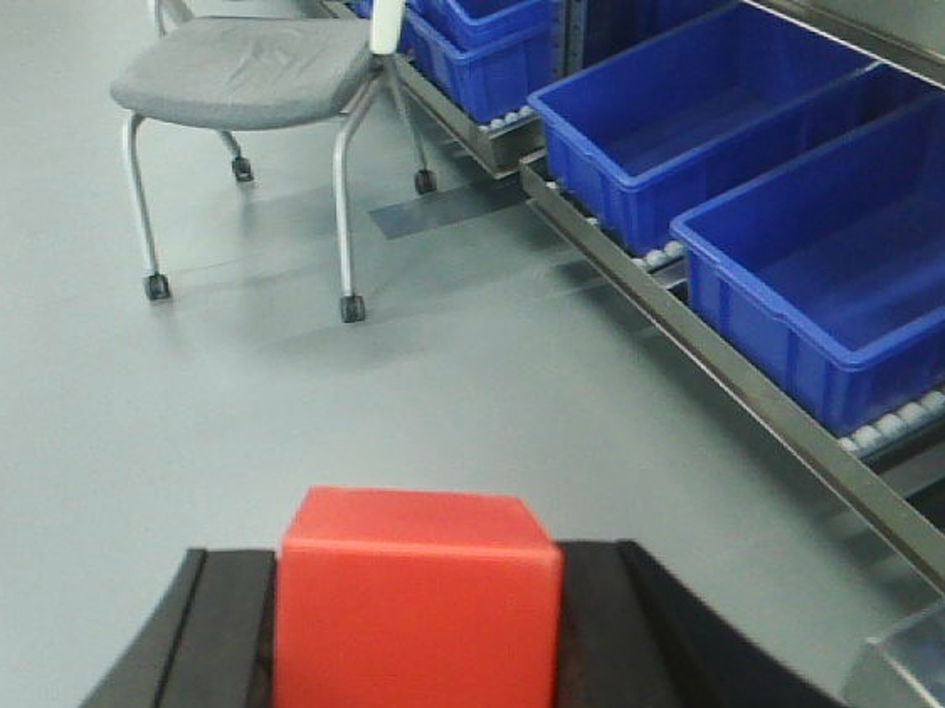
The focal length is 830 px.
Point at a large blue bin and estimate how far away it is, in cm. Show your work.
Pixel: (819, 261)
Opposite edges: (799, 160), (914, 395)
Size in the image = sqrt((914 - 799)^2 + (395 - 160)^2) = 262 px
True size: about 35.5 cm
Depth = focal length * true size / size in the image = 830 * 35.5 / 262 = 112.5 cm
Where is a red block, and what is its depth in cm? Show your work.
Pixel: (419, 597)
Opposite edges: (277, 646), (554, 653)
Size in the image = sqrt((554 - 277)^2 + (653 - 646)^2) = 277 px
True size: about 3.4 cm
Depth = focal length * true size / size in the image = 830 * 3.4 / 277 = 10.2 cm
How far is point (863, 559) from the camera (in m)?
1.151
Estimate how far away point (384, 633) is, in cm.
10.1
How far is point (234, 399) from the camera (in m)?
1.498
